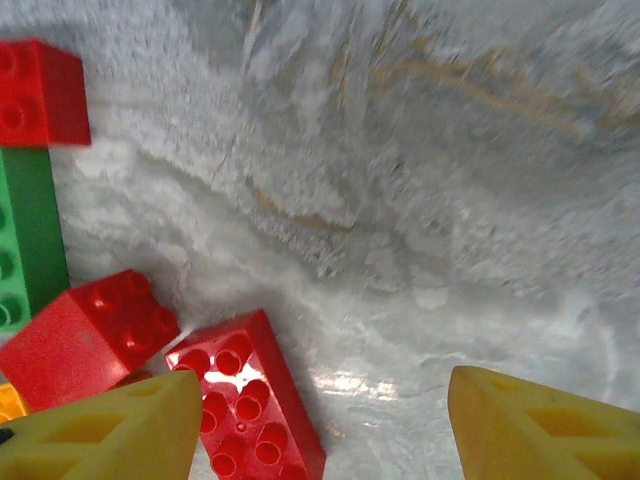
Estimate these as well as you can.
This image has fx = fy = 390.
> Say how far the red brick at (250,400) is from point (243,140).
[1] 8.7 cm
[2] 4.2 cm
[1] 8.7 cm
> Which object, point (212,360) or point (96,420), has more distance to the camera?
[1] point (212,360)
[2] point (96,420)
[1] point (212,360)
> How far is it from point (274,289) over to point (621,50)?
[1] 28.3 cm
[2] 19.2 cm
[3] 8.8 cm
[4] 13.0 cm
[4] 13.0 cm
> What's the distance to the red brick at (250,400) from the camera position?
[1] 12.8 cm
[2] 5.8 cm
[3] 3.9 cm
[4] 8.6 cm
[1] 12.8 cm
